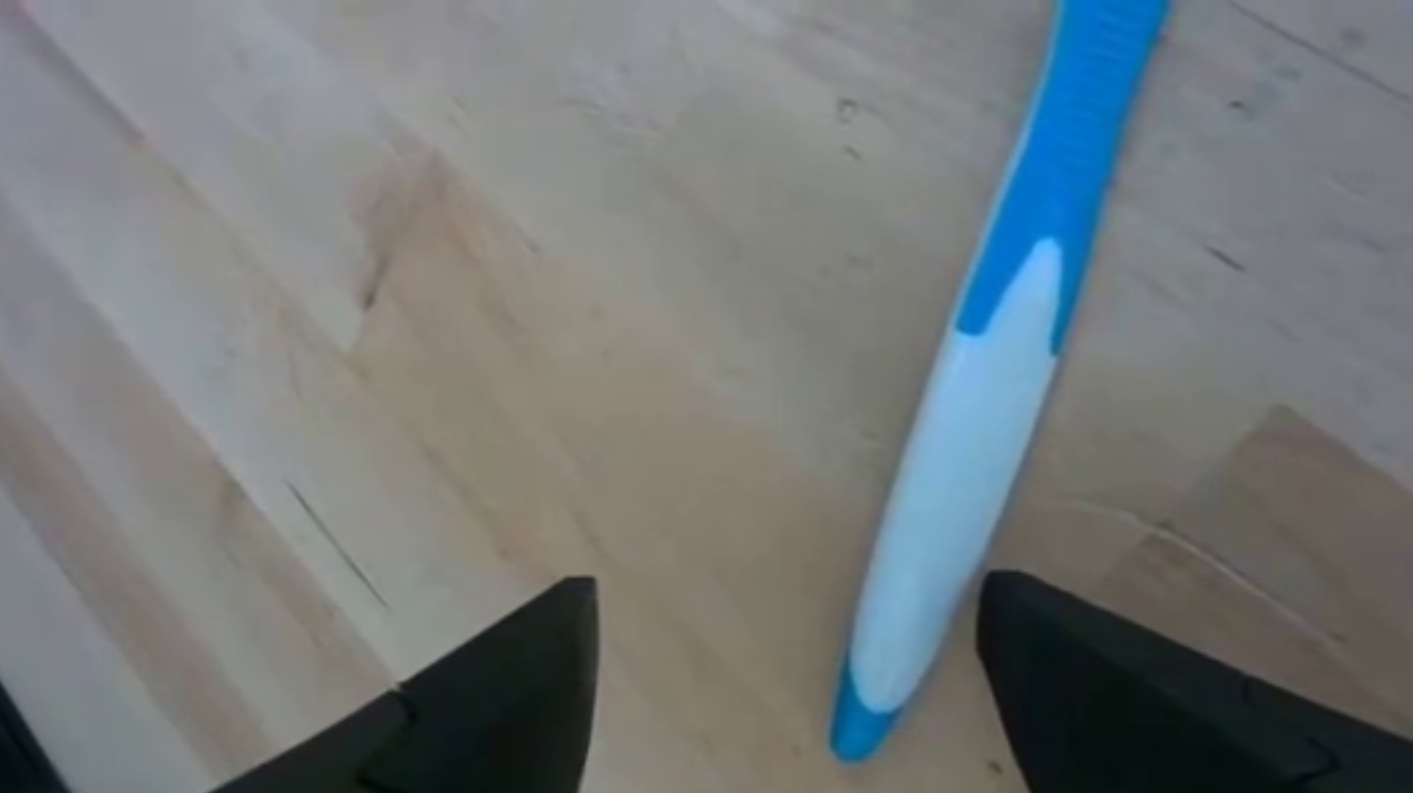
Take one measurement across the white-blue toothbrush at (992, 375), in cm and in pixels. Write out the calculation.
Real size: about 1.3 cm
Opposite edges: (938, 357), (1046, 394)
Size in the image = sqrt((1046 - 938)^2 + (394 - 357)^2) = 114 px
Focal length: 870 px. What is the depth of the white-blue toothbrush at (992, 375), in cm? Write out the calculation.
Depth = focal length * real size / size in the image = 870 * 1.3 / 114 = 9.9 cm
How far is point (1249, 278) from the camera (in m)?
0.089
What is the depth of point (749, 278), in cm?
11.7
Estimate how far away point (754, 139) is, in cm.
11.4
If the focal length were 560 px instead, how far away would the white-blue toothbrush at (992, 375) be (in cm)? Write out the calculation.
Depth = focal length * real size / size in the image = 560 * 1.3 / 114 = 6.4 cm
